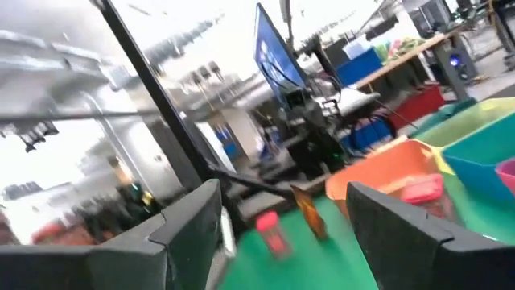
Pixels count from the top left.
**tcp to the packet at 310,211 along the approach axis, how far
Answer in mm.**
353

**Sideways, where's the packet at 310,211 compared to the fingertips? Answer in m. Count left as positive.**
-0.088

